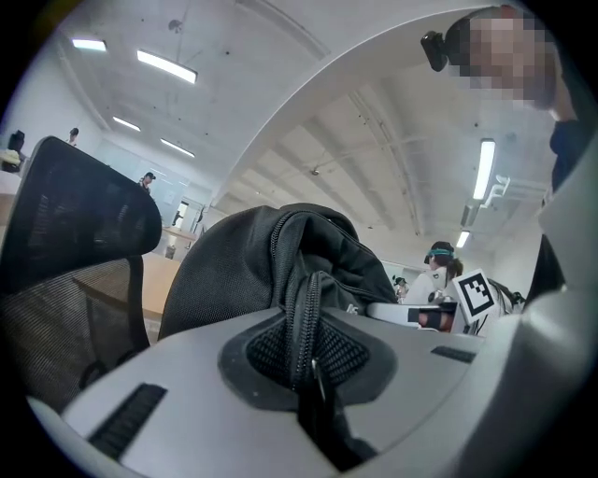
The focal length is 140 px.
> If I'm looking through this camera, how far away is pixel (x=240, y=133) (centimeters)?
About 322 centimeters
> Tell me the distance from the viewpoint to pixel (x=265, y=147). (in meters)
About 1.39 meters
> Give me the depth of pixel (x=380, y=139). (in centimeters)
About 191 centimeters
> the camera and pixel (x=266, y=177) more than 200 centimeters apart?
Yes
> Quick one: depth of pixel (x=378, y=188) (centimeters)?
About 367 centimeters
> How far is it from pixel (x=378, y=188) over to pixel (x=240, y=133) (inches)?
About 166 inches
